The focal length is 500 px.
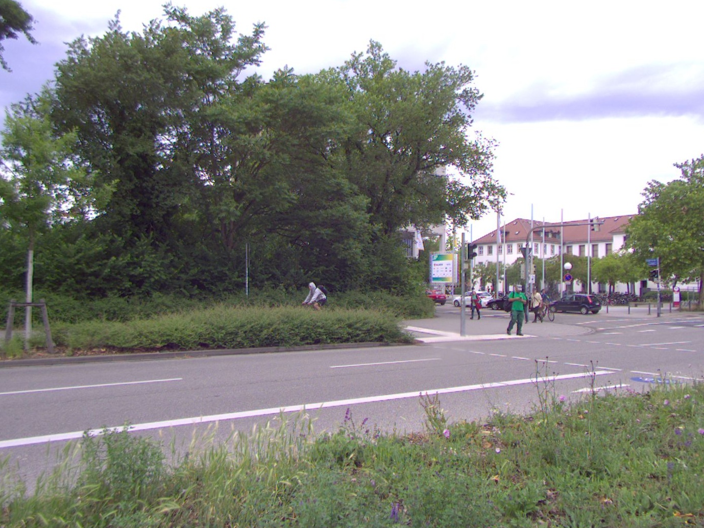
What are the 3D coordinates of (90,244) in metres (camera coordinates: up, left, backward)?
(0.66, 9.08, -16.89)

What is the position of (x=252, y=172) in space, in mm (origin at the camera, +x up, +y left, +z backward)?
(4234, 4828, -24143)

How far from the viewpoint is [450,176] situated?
36458mm

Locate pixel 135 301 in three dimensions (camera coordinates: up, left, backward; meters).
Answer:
(-1.29, 7.79, -17.59)

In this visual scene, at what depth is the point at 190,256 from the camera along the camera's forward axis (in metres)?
19.9

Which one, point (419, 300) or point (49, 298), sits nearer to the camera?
point (49, 298)

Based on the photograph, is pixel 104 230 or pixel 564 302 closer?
pixel 104 230

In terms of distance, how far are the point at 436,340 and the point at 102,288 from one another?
1189 centimetres

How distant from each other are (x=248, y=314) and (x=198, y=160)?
1118 cm

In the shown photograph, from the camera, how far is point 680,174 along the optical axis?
42.6 m

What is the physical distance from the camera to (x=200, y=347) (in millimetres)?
11737

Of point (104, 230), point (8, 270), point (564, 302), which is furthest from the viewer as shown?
point (564, 302)

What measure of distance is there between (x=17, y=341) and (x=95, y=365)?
2.63 meters

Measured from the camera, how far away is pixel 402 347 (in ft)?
43.8

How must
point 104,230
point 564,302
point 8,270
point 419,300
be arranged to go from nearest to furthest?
point 8,270, point 104,230, point 419,300, point 564,302

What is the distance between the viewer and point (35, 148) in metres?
9.90

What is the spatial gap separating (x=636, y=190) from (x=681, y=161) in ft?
12.4

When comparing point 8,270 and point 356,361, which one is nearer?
point 356,361

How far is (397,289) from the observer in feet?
83.3

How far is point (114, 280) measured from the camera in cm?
1778

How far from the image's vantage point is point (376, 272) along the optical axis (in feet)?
83.1

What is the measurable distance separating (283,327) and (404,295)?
12062mm

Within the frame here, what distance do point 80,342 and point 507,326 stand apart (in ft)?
47.0
